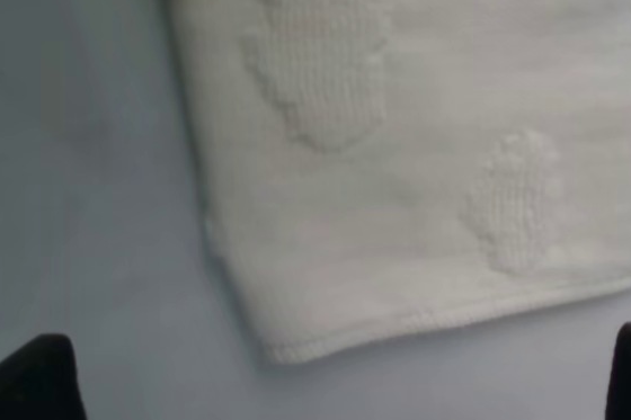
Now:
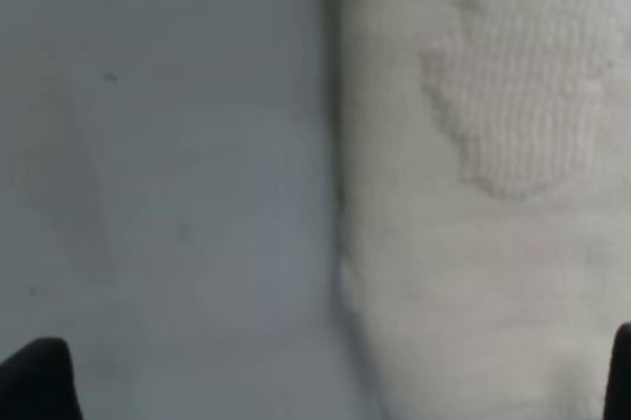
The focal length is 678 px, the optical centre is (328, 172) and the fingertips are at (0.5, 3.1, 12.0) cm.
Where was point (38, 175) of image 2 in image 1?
out of view
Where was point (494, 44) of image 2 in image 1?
[292, 29]
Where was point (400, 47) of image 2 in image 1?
[221, 36]
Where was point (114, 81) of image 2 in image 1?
out of view
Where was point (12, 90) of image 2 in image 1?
out of view
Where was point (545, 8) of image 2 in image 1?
[326, 0]
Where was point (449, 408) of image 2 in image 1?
[307, 330]
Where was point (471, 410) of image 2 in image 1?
[326, 331]
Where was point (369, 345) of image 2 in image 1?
[236, 284]
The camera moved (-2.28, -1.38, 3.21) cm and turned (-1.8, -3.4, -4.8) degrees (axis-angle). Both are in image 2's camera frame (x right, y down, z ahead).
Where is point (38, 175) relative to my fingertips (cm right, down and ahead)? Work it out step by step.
In image 1: out of view, so can't triangulate
Depth ≈ 12.4 cm
Right of the camera = (x - centre x) × depth / focal length = (38 - 328) × 12.4 / 678 = -5.3 cm
Down from the camera = (y - centre y) × depth / focal length = (175 - 172) × 12.4 / 678 = 0.1 cm
Offset = (right, down, depth) - fingertips = (-5.3, 0.1, 12.4) - (0.5, 3.1, 12.0) = (-5.8, -3.0, 0.4) cm
Would closing now pinch that exact spot? no
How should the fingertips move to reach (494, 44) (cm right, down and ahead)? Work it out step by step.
In image 1: (292, 29)
Lens distortion: small
With the camera's turn undone = (292, 29) rotated by (1.8, 3.4, 4.8) degrees = (345, 6)
Shift in x = 345 - 494 = -149 px
Pixels from centre = 345 - 328 = 17 px
Depth = (focal length × move right - pixels from centre × move ahead) / shift = (678 × (-2.28) - 17 × 3.21) / (-149) = (-1545.84 - 54.57) / (-149) = -1600.41 / (-149) = 10.7 cm
Right of the camera = (x - centre x) × depth / focal length = (494 - 328) × 10.7 / 678 = 2.6 cm
Down from the camera = (y - centre y) × depth / focal length = (44 - 172) × 10.7 / 678 = -2.0 cm
Offset = (right, down, depth) - fingertips = (2.6, -2.0, 10.7) - (0.5, 3.1, 12.0) = (2.1, -5.1, -1.3) cm
Would closing now pinch that exact spot? no
